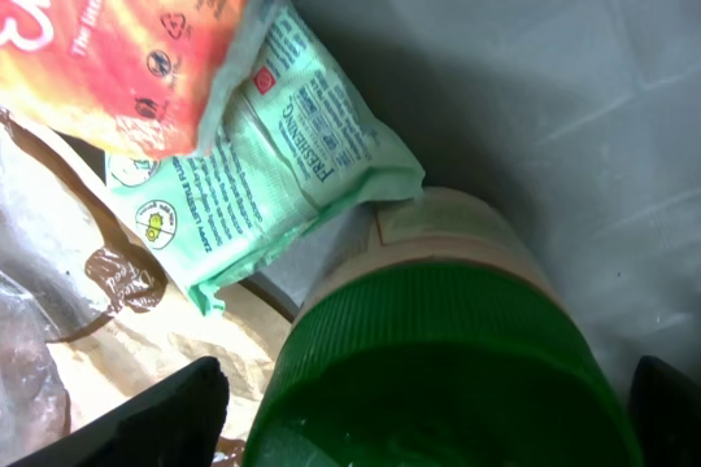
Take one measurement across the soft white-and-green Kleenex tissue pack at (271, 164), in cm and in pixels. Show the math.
Real span ≈ 6.7 cm
Edges: (157, 257), (357, 95)
Span in pixels = √((357 - 157)² + (257 - 95)²) = 257 px
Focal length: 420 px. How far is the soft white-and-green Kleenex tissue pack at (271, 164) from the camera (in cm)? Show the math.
Depth = focal length · real span / span in pixels = 420 · 6.7 / 257 = 10.9 cm
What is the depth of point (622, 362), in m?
0.152
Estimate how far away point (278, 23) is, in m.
0.098
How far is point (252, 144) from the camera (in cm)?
10.8
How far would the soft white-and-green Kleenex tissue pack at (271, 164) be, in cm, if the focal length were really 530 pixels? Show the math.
Depth = focal length · real span / span in pixels = 530 · 6.7 / 257 = 13.8 cm
